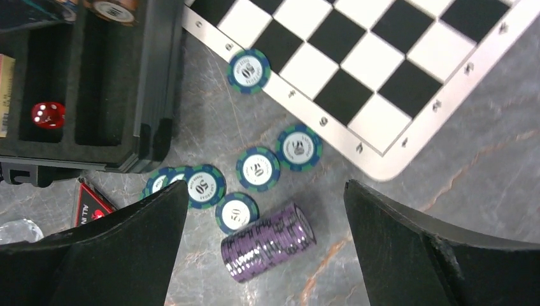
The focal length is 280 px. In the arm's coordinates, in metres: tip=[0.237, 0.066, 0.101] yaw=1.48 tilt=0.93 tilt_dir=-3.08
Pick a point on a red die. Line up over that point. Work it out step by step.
Red die: at (48, 111)
Spot straight below the gripper: (288, 176)
Error right in the image ≈ -0.187 m
Error up in the image ≈ 0.053 m
Image right, in the arm's axes = (cos(yaw), sin(yaw)) = (cos(1.48), sin(1.48)) = (0.091, 0.996)
Image up, in the arm's axes = (-sin(yaw), cos(yaw)) = (-0.996, 0.091)
Move = error right × image right + error up × image up = -0.187 × (0.091, 0.996) + 0.053 × (-0.996, 0.091) = (-0.070, -0.181) m
New position = tip + move = (0.237, 0.066) + (-0.070, -0.181) = (0.167, -0.115) m
Distance to move = √((-0.070)² + (-0.181)²) = 0.194 m
Lined up before moving (within 0.02 m)? 0.194 ≥ 0.02, so no
